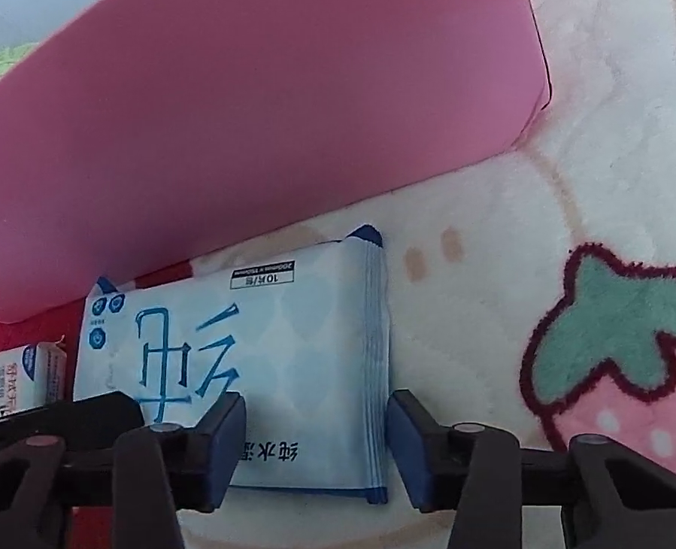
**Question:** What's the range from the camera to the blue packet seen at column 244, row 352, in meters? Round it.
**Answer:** ~0.17 m.

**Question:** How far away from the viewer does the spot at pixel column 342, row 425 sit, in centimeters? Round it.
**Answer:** ~15 cm.

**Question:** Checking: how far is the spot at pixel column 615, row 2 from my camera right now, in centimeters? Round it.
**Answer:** ~17 cm.

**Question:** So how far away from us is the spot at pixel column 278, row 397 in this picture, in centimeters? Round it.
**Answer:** ~16 cm.

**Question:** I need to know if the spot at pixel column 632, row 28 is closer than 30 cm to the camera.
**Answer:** Yep.

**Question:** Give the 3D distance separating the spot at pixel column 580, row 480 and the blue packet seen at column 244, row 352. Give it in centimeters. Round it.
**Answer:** ~11 cm.

